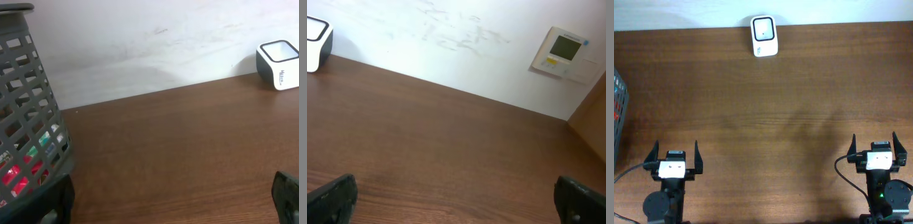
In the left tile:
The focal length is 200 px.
<question>Calculate the end-effector-frame translation, excluding approach, that aligns the gripper with the red packets seen at <20, 185>. Measure in m.</question>
<answer>0.209 meters to the left and 0.136 meters down</answer>
<question>How far in front of the tool tip does the red packets seen at <20, 185> sit along the gripper's axis, ignoring sideways offset, in m?</question>
<answer>0.129 meters</answer>
